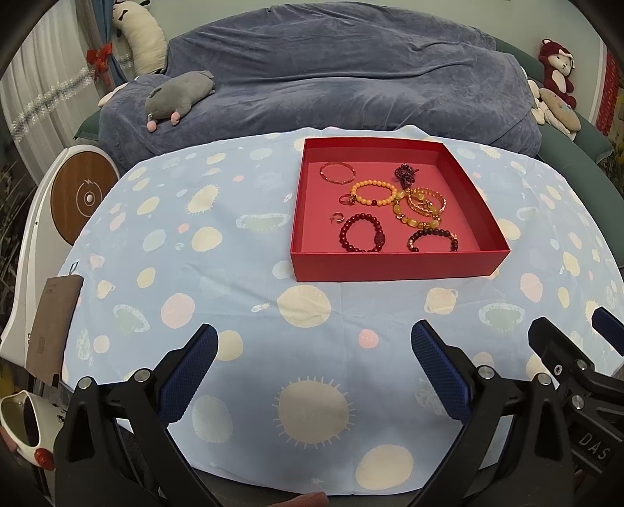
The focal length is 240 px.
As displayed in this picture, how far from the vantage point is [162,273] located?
27.7cm

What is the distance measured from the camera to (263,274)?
0.871ft

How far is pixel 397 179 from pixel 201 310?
0.34m

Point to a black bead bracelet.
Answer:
(433,239)

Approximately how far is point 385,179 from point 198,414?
39.7cm

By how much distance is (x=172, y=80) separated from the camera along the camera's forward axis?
30.82 inches

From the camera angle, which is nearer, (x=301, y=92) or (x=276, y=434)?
(x=276, y=434)

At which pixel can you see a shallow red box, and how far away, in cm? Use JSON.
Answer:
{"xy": [397, 265], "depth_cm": 22.4}

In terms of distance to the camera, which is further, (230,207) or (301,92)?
(301,92)

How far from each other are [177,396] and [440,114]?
3.565 feet

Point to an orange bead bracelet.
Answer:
(372, 191)

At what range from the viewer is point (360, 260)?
0.22 meters

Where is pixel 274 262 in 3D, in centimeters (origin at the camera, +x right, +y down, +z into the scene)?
(-4.4, 1.0, 27.6)

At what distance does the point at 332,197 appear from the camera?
337mm

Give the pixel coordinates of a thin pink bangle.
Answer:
[337, 171]

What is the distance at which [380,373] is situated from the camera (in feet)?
0.63

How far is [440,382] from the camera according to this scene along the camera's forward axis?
0.07 metres

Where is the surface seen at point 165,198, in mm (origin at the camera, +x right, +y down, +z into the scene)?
(-273, -102, 380)

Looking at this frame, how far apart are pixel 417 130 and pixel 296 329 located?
481 mm

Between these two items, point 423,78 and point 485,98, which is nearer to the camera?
point 485,98

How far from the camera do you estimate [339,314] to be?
0.23 metres

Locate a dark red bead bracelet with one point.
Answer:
(360,233)

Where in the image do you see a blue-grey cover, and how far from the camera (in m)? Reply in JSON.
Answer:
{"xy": [332, 78], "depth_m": 0.942}
